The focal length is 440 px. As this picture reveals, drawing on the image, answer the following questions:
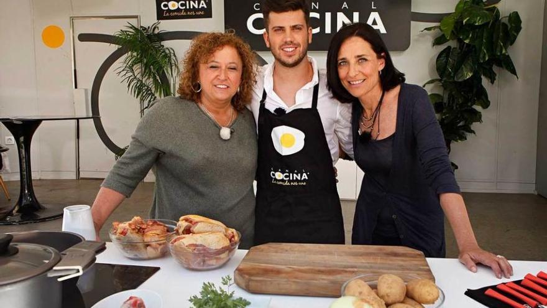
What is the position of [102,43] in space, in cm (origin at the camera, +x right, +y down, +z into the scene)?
(-259, -168, 671)

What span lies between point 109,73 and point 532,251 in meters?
5.94

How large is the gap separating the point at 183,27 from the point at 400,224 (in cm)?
540

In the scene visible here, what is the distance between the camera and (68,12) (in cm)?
673

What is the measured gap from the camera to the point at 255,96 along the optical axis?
216cm

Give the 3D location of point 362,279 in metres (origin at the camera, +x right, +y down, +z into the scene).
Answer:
(0.21, 0.29, 1.02)

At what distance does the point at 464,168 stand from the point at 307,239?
4.75 meters

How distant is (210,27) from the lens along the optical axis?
21.1ft

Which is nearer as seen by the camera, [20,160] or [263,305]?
[263,305]

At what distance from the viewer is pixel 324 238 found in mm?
2068

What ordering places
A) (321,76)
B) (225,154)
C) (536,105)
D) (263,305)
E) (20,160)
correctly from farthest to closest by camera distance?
1. (536,105)
2. (20,160)
3. (321,76)
4. (225,154)
5. (263,305)

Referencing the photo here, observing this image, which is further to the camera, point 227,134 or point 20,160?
point 20,160

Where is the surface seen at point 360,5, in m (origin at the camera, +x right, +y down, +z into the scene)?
(1.15, -1.97, 5.86)

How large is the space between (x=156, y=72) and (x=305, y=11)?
4.48m

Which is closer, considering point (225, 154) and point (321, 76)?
point (225, 154)

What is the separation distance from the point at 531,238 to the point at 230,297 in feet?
13.6

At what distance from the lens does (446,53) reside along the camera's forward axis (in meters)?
5.54

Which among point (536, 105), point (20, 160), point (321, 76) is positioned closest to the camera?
point (321, 76)

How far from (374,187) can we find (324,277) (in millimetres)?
861

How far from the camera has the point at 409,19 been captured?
5805 millimetres

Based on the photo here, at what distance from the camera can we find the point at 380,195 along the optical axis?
1.90m

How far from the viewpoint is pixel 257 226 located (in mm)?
2004

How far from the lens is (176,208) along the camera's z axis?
1.81 m
